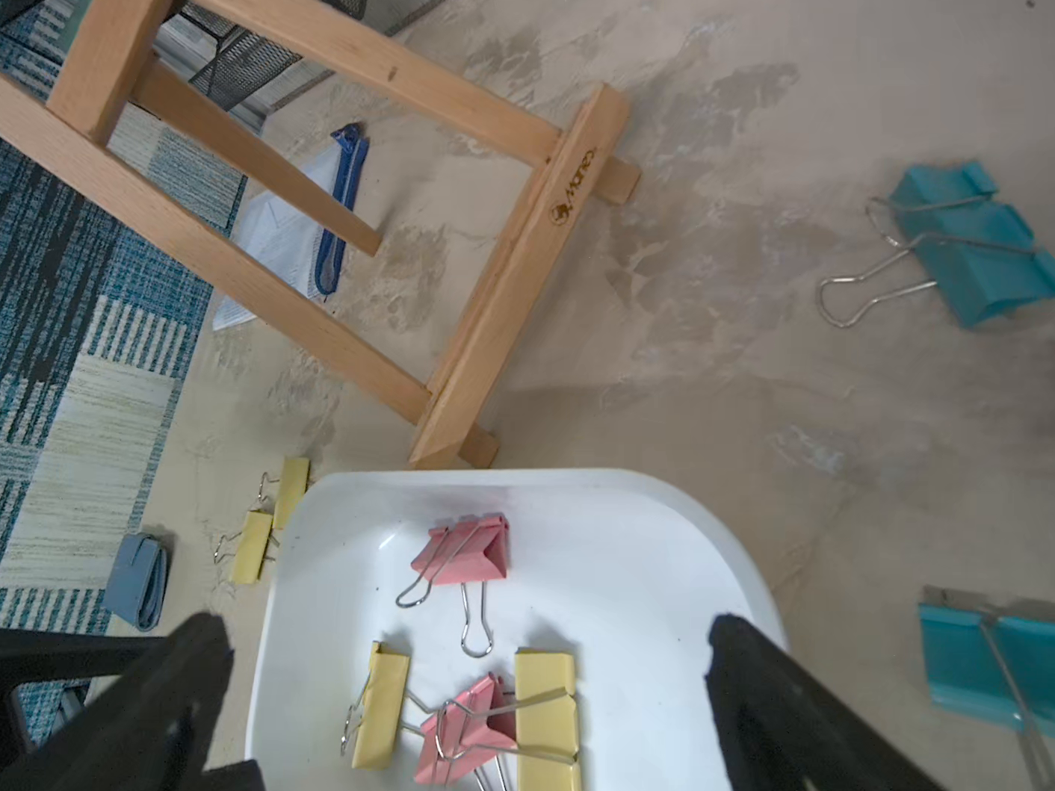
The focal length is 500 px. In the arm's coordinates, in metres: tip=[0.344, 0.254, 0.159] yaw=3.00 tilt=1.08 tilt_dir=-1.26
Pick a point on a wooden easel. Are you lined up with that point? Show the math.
Wooden easel: pixel (534, 259)
Going straight down, the gripper lands at: (706, 639)
Gap right in the image ≈ -0.030 m
Gap up in the image ≈ 0.148 m
Image right, in the arm's axes = (cos(yaw), sin(yaw)) = (cos(3.00), sin(3.00)) = (-0.990, 0.141)
Image up, in the arm's axes = (-sin(yaw), cos(yaw)) = (-0.141, -0.990)
Move = gap right × image right + gap up × image up = -0.030 × (-0.990, 0.141) + 0.148 × (-0.141, -0.990) = (0.009, -0.151) m
Target = tip + move = (0.344, 0.254) + (0.009, -0.151) = (0.353, 0.103) m
Length of the move = √(0.009² + (-0.151)²) = 0.151 m
Lined up (within 0.02 m)? 0.151 ≥ 0.02, so no
